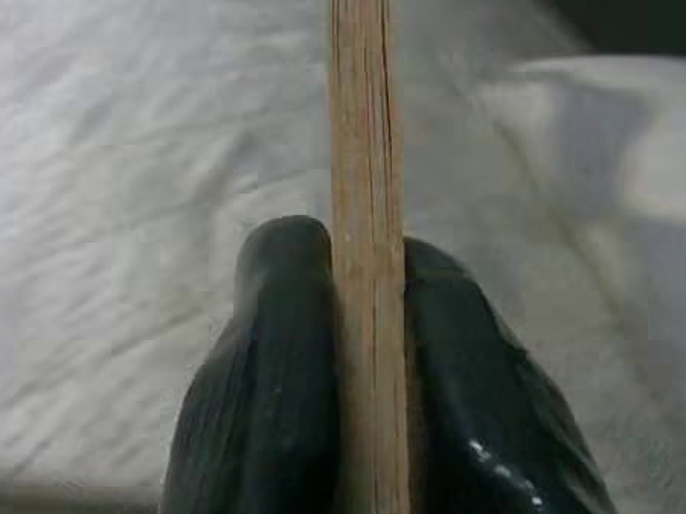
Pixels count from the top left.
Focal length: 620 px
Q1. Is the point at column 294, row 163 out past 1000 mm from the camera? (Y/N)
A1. N.

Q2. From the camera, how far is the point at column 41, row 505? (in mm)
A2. 330 mm.

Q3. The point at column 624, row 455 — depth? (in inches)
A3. 18.8 in.

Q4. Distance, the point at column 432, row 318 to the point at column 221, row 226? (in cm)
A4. 46.9 cm.

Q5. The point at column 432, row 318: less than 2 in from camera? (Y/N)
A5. N.

